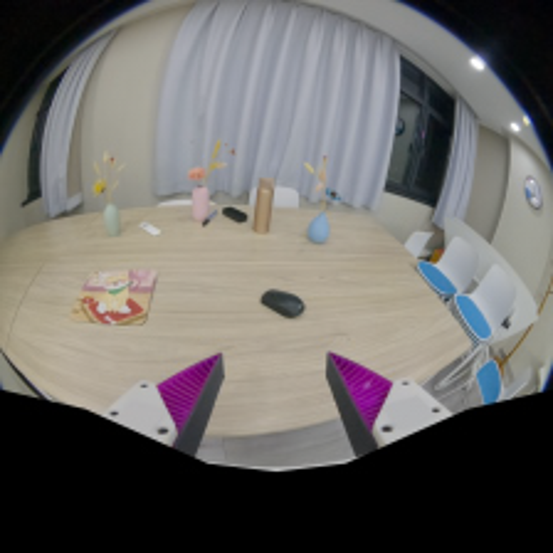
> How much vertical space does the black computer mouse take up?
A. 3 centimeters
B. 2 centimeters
A
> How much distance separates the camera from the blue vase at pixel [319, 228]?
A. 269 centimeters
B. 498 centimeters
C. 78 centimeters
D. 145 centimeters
C
